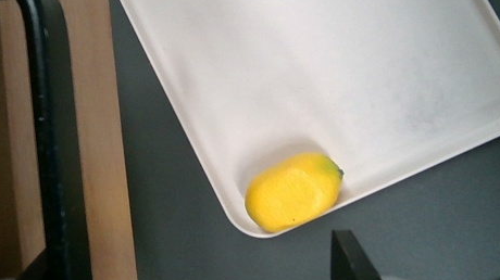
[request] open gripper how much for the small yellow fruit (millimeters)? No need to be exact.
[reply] 50mm.
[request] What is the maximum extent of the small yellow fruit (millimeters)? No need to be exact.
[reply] 82mm.
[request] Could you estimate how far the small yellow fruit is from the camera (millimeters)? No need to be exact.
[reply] 328mm.
